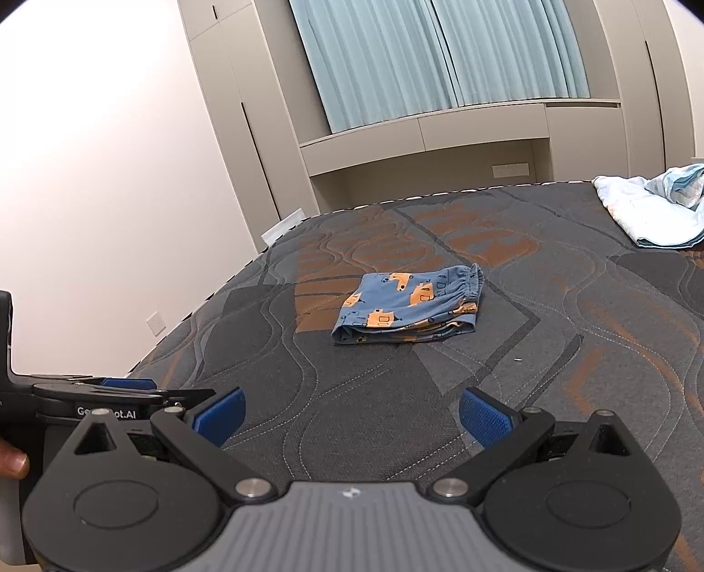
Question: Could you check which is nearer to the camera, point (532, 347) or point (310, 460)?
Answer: Point (310, 460)

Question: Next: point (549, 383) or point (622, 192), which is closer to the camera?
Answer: Point (549, 383)

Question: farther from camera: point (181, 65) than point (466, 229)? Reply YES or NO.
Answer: YES

